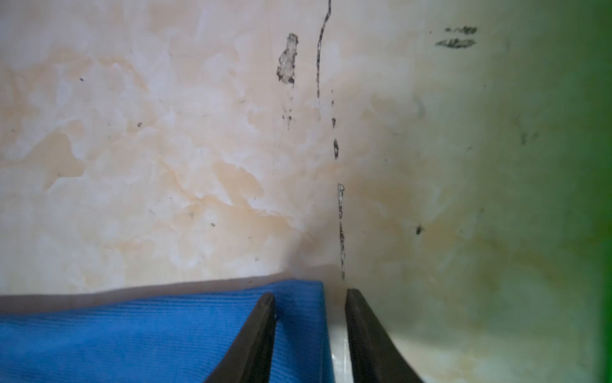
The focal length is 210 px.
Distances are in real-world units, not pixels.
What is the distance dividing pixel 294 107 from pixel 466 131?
77mm

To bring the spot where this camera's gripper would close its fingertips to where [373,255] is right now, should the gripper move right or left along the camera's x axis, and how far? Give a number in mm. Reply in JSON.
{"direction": "right", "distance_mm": 31}

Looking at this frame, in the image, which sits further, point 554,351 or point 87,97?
point 87,97

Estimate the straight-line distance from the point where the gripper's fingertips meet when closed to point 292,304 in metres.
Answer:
0.009

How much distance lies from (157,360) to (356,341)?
110 mm

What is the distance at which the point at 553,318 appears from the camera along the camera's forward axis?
8.8 centimetres

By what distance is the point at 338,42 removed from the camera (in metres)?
0.100

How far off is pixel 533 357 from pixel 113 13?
25.6 centimetres

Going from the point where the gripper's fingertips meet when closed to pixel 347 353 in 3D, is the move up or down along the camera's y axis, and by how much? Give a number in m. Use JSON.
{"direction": "down", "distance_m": 0.023}

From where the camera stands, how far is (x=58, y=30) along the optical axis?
12.3 cm

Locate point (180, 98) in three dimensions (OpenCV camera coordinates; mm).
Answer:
(-68, -44, 113)

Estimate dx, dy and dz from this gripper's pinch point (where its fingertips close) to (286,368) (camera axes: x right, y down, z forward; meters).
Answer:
(-0.010, 0.029, 0.006)

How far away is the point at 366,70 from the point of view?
9.8cm

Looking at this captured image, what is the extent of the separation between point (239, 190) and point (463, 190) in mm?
103

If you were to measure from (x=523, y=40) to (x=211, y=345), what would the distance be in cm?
19.3

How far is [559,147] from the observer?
8.7 centimetres

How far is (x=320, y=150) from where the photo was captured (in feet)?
0.334

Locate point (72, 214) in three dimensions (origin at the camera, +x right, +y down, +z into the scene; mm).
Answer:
(-137, 15, 123)

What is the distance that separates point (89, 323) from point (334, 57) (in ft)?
0.601

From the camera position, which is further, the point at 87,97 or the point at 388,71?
the point at 87,97

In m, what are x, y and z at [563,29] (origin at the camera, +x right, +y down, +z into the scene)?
(0.103, -0.060, 0.086)

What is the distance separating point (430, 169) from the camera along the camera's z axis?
0.311 ft

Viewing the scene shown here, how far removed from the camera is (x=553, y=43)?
0.285 feet

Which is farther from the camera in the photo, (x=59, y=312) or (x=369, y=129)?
(x=59, y=312)

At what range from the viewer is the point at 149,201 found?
116mm
